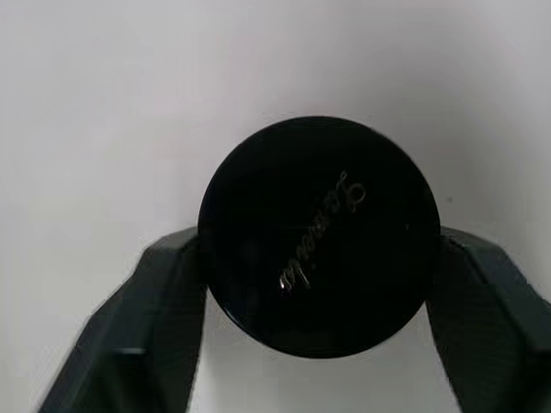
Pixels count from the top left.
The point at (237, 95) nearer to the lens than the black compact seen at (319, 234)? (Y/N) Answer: N.
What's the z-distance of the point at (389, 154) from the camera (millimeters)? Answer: Approx. 76 millimeters.
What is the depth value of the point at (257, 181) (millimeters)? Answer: Approx. 78 millimeters.
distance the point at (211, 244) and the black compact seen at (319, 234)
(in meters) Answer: Approx. 0.022 meters.
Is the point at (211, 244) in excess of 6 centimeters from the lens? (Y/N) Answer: Y.
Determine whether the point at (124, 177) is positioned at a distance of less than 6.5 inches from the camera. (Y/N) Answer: Y.
